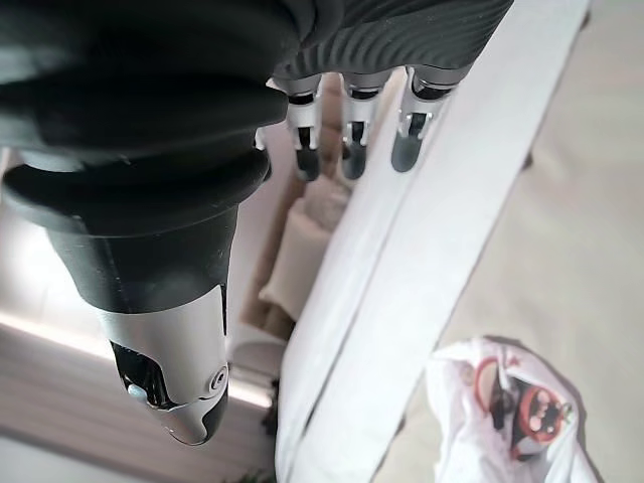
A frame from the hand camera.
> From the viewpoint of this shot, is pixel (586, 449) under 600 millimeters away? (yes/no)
Yes
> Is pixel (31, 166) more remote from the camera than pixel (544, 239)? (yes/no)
No
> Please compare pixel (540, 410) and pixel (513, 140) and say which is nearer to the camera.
Pixel (540, 410)
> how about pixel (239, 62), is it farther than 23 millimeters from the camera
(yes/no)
Yes
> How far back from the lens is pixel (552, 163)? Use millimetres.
441 millimeters
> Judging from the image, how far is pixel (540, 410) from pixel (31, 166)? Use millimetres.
422 millimeters
